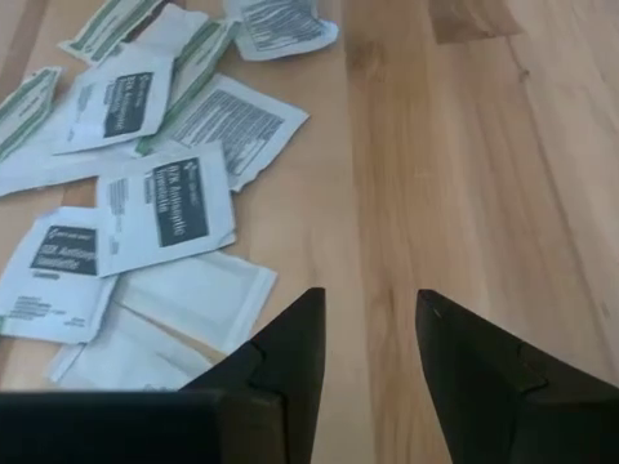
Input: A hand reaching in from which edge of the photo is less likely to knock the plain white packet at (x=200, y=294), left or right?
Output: Right
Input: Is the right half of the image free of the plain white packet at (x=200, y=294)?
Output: Yes
